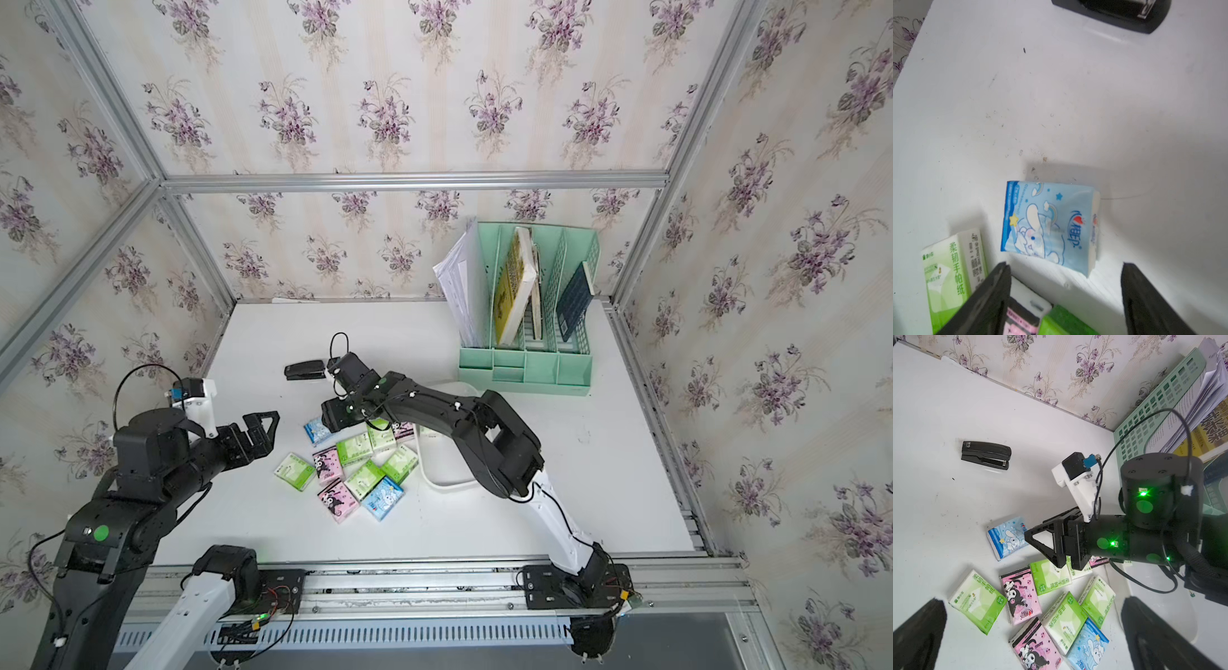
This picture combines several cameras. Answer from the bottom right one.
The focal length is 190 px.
If the hand keeps moving straight where it points, how far until the fingertips are level with the blue pack seen at (1007,539)?
8.4 inches

What is the lateral distance, with direction, from the gripper tips to the blue pack seen at (1007,539)?
left: 2.0 inches

